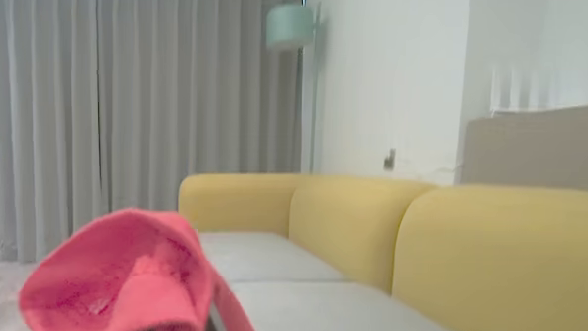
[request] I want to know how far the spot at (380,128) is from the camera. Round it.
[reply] The spot at (380,128) sits about 8 feet away.
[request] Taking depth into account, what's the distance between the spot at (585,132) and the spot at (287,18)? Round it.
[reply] About 7 feet, straight-line.
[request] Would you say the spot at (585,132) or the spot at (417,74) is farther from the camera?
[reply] The spot at (417,74), it's more distant.
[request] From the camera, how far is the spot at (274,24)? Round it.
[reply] Approximately 11 feet.
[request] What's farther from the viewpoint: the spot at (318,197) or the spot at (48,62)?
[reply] The spot at (48,62) is further away.
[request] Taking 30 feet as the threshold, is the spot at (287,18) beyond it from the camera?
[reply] no
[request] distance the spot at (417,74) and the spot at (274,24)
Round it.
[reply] approx 4 feet
